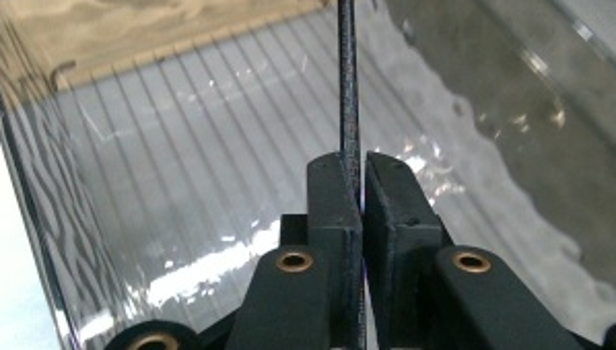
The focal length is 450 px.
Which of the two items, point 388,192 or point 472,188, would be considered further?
point 472,188

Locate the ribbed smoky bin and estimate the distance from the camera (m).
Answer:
(188, 153), 0.200 m

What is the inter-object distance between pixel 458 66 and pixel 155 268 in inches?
5.69

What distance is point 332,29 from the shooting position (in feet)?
0.786

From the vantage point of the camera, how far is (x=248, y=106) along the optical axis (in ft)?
0.700

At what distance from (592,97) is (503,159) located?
38mm

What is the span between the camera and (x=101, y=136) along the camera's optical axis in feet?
0.653

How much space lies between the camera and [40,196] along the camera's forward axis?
11.7cm

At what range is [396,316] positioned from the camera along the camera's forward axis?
0.256 ft

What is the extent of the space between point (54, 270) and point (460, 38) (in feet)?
0.507

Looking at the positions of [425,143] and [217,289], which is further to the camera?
[425,143]

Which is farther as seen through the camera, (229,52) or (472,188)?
(229,52)

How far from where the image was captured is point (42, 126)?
0.512 feet

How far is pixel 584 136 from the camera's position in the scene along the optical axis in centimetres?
14.0

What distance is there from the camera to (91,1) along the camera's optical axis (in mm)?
193

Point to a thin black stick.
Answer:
(345, 40)

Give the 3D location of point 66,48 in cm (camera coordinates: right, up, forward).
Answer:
(-11.1, 5.8, 20.5)

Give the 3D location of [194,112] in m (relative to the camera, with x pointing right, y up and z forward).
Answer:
(-0.053, 0.029, 0.209)

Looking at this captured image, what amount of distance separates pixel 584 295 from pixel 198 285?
0.159m
